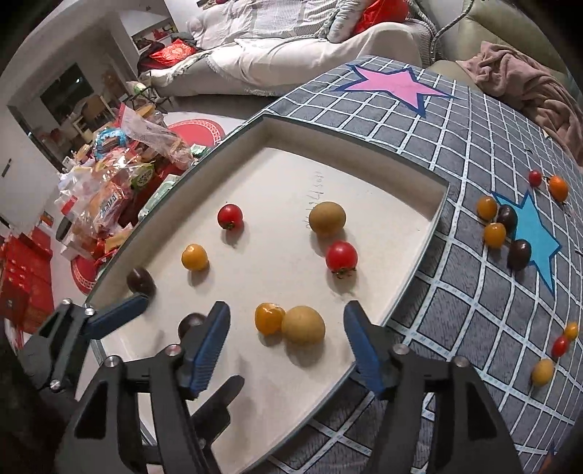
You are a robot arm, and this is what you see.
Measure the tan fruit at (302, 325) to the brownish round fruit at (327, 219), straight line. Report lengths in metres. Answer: approximately 0.073 metres
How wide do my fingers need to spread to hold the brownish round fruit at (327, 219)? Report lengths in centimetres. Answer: approximately 2.6 centimetres
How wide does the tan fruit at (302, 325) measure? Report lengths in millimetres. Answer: approximately 26 millimetres
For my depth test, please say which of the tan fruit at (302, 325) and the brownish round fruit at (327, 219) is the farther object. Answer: the brownish round fruit
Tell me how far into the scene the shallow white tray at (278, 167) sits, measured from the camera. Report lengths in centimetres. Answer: approximately 21.9 centimetres
